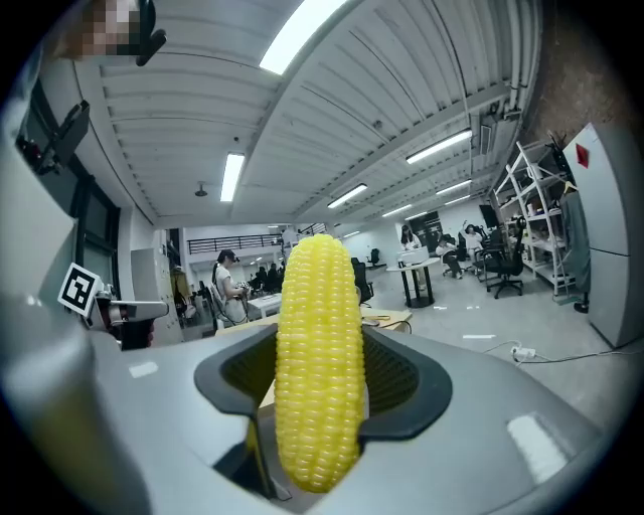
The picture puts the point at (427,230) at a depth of 4.5 meters.
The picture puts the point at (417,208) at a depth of 4.6 meters.
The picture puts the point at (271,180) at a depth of 2.6 meters.
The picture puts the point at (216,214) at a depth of 3.3 meters.
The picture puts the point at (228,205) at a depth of 3.0 meters.
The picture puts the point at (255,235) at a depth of 5.1 meters.
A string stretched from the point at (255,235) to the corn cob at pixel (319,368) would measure 5.6 meters.
